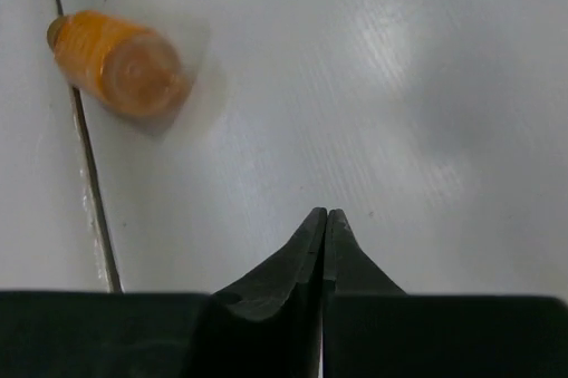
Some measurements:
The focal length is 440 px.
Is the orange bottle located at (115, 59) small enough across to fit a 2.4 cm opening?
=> Nope
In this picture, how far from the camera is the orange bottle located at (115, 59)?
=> 29.3 cm, roughly.
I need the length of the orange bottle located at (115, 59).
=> close to 11.9 cm
